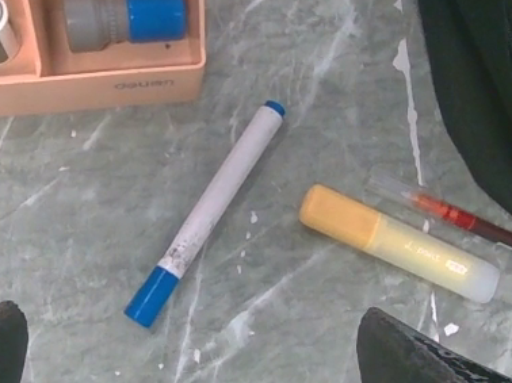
Operator: So how far away from us is the red pen at (486, 229) in this picture?
Robot: From where the picture was taken, the red pen at (486, 229) is about 334 mm away.
Operator: Would the yellow highlighter at (397, 244) go between two walls 48 mm apart?
Robot: yes
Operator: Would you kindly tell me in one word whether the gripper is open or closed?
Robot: Open
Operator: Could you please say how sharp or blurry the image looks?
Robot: Slightly soft, but fairly clear
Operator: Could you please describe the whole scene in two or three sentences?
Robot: A white marker with blue ends, a yellow highlighter-like tube with an orange cap, and a clear and red pen-like item lie on a grey marbled surface. Part of a peach-coloured tray holding a grey and blue object is at the top left, and something dark is at the top right. Dark gripper fingertips show at the bottom corners.
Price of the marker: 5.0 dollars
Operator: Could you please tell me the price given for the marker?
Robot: 5.0 dollars
Operator: How big is the yellow highlighter at (397, 244) along its longest side?
Robot: The span of the yellow highlighter at (397, 244) along its longest direction is 120 mm.
